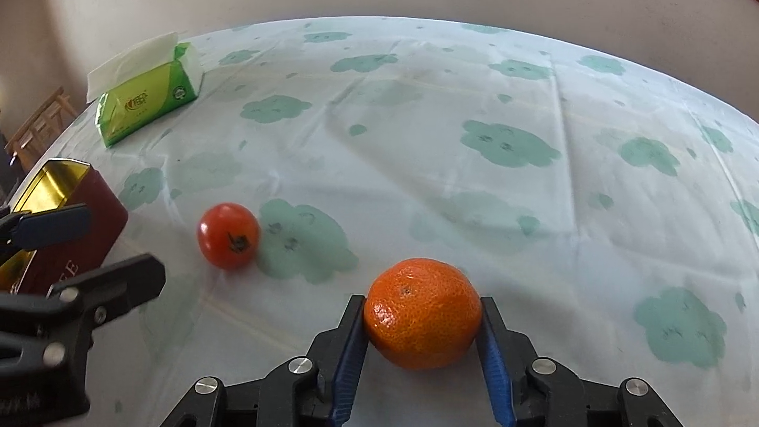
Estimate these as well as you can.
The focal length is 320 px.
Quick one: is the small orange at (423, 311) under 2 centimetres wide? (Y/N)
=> N
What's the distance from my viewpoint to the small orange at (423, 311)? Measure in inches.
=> 3.8 inches
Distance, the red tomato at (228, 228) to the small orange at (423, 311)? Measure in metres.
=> 0.095 metres
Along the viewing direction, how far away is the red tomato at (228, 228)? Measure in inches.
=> 5.0 inches
